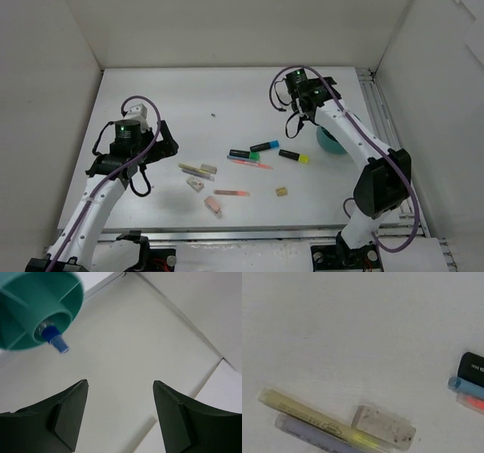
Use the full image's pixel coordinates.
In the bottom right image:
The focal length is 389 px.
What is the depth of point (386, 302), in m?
0.326
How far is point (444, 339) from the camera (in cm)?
34.6
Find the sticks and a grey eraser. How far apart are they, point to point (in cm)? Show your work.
Sticks: at (313, 416), depth ≈ 30.3 cm
Grey eraser: at (384, 426), depth ≈ 32.1 cm
Offset across the image ≈ 5.9 cm
Depth offset = 32.1 - 30.3 = 1.8 cm
Total distance = √(offset across the image² + depth offset²) = √(5.9² + 1.8²) = 6.2 cm
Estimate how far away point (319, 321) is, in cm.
30.9
